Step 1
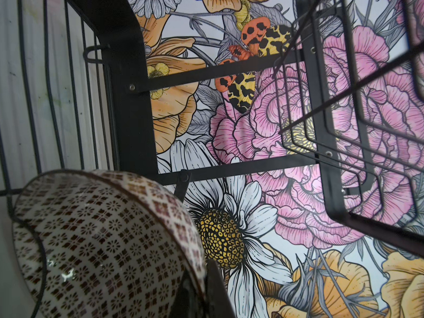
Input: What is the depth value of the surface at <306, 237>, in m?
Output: 0.306
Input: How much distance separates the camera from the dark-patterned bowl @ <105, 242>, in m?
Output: 0.115
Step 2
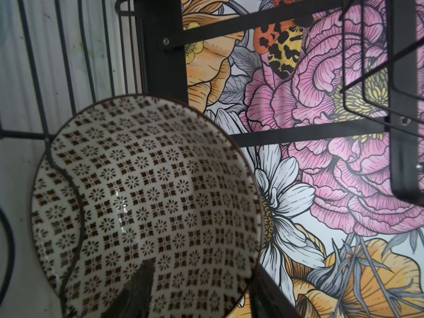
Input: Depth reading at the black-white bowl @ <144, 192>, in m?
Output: 0.121
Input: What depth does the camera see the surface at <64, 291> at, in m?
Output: 0.087
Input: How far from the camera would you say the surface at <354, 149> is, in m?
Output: 0.275
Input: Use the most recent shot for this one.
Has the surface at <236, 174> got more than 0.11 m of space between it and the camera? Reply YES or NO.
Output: NO
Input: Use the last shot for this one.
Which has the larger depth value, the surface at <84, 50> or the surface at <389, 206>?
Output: surface at <389, 206>
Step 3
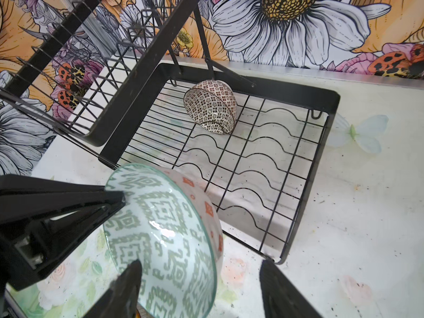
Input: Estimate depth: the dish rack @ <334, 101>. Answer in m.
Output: 0.325
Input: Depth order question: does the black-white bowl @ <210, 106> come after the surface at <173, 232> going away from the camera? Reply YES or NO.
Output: YES
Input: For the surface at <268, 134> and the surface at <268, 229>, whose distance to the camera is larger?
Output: surface at <268, 134>
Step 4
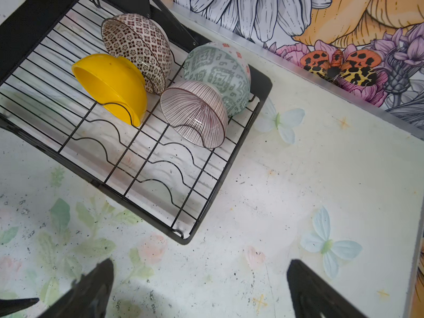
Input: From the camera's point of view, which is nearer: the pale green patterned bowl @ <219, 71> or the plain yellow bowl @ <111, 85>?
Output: plain yellow bowl
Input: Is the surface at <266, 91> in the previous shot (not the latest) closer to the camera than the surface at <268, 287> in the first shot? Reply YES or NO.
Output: NO
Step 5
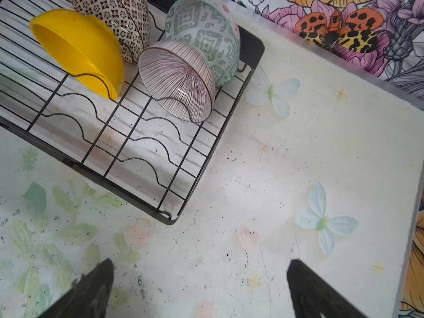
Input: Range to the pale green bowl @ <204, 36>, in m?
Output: 0.295
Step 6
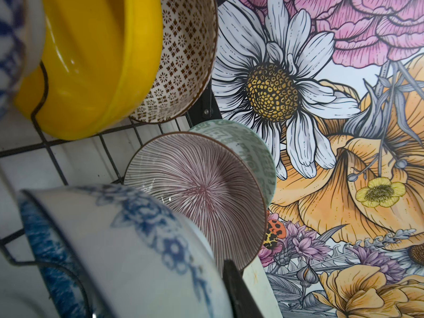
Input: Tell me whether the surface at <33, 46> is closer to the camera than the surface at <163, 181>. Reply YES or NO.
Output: YES
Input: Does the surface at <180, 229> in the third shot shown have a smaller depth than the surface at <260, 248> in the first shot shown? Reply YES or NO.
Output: YES
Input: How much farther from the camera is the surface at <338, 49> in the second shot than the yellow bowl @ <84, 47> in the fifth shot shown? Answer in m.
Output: 0.076
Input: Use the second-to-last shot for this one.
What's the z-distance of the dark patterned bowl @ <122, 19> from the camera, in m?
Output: 0.227
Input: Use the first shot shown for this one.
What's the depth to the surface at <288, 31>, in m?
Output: 0.321
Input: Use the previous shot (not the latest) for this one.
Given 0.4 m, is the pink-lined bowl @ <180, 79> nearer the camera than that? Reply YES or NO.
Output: YES
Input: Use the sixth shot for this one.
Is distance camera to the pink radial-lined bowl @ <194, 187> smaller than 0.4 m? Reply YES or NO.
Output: YES
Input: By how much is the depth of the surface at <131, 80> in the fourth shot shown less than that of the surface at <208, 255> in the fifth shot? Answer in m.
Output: 0.037
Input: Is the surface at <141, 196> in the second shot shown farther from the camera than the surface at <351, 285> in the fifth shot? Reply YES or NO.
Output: NO
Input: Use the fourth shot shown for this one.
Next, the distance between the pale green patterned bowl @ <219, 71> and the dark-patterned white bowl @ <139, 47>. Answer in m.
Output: 0.118
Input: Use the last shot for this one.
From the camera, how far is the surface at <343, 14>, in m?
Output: 0.273
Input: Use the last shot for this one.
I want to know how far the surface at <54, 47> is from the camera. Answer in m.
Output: 0.115
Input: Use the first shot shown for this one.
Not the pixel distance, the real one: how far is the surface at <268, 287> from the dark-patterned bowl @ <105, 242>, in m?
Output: 0.299
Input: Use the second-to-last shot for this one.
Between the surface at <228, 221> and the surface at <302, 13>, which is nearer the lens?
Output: surface at <228, 221>
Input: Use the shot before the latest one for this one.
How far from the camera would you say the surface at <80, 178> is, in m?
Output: 0.267
